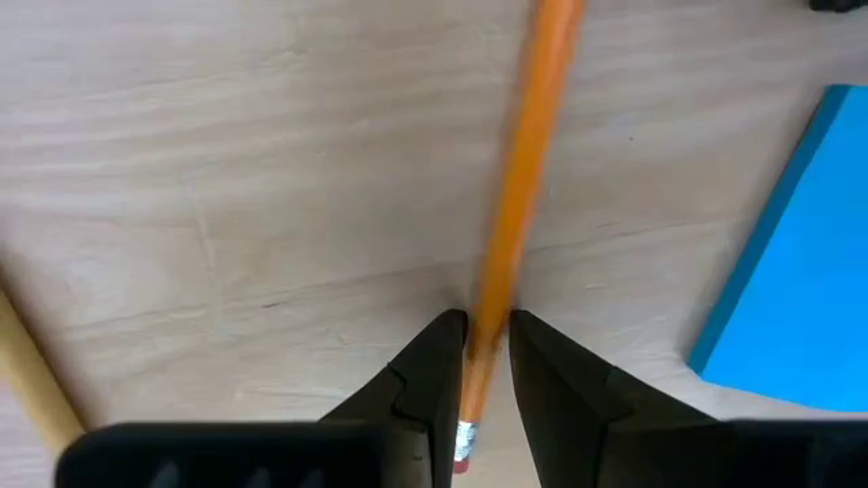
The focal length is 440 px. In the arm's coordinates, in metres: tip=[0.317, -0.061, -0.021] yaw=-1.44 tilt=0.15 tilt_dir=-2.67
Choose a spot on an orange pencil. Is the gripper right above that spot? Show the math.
Orange pencil: pixel (517, 210)
Spot straight below the gripper: (478, 325)
Offset right in the picture ≈ 0.003 m
Offset up in the picture ≈ 0.038 m
Picture right, in the arm's axes = (cos(yaw), sin(yaw)) = (cos(-1.44), sin(-1.44)) = (0.130, -0.991)
Picture up, in the arm's axes = (-sin(yaw), cos(yaw)) = (0.991, 0.130)
Move = offset right × picture right + offset up × picture up = 0.003 × (0.130, -0.991) + 0.038 × (0.991, 0.130) = (0.038, 0.002) m
New position = tip + move = (0.317, -0.061) + (0.038, 0.002) = (0.355, -0.059) m
Distance to move = √(0.038² + 0.002²) = 0.038 m
Lined up (within 0.02 m)? 0.038 ≥ 0.02, so no
